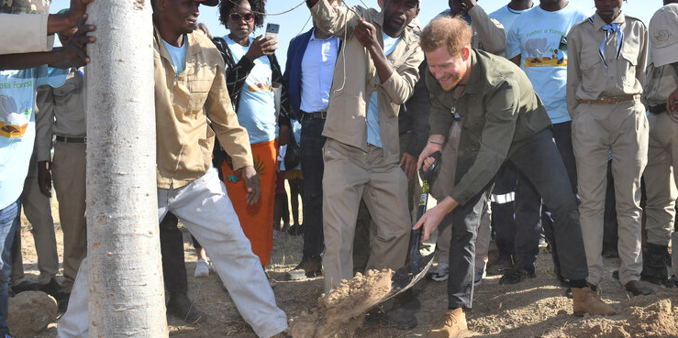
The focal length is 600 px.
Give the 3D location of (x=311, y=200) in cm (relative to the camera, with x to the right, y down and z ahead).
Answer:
(-22, 25, 485)

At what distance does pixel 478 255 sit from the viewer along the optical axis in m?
4.70

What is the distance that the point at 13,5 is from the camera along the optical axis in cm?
392

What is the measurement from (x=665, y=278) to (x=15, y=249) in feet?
16.0

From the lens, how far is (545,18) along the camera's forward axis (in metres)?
4.73

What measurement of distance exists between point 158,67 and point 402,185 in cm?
175

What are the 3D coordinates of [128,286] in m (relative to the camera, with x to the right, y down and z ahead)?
(-0.83, 0.47, 2.41)

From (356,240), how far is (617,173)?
6.58ft

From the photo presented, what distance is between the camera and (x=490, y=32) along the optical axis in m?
4.57

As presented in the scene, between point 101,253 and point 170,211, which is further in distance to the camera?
point 170,211

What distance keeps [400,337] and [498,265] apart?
1.68 m

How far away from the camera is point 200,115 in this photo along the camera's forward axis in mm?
3472

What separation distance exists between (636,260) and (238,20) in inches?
141

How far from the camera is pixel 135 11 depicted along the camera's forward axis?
2.39m

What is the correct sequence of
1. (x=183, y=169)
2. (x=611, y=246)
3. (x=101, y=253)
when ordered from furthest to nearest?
(x=611, y=246) → (x=183, y=169) → (x=101, y=253)

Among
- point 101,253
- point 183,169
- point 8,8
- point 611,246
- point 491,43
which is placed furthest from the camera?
point 611,246

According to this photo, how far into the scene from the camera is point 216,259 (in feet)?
10.8

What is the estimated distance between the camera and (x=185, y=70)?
3362 millimetres

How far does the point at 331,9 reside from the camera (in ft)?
12.5

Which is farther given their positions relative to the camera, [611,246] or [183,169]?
[611,246]

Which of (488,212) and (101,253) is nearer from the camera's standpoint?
(101,253)

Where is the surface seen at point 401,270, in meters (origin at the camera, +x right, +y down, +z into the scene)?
(0.37, 0.60, 3.51)

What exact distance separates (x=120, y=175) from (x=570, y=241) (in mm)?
2615
